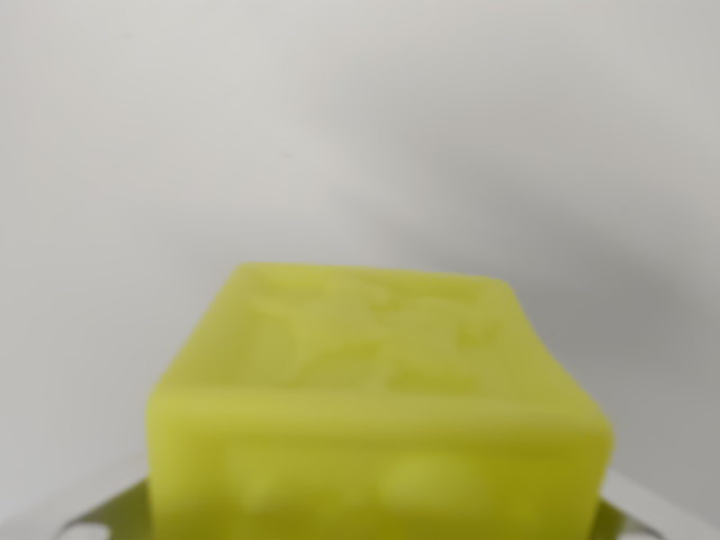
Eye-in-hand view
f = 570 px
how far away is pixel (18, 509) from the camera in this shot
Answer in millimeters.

267

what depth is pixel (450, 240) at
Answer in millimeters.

232

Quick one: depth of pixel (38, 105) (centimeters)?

21.6

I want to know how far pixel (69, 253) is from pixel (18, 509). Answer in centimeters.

13.0

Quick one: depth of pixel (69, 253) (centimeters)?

23.2

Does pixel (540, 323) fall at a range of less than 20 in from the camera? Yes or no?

yes

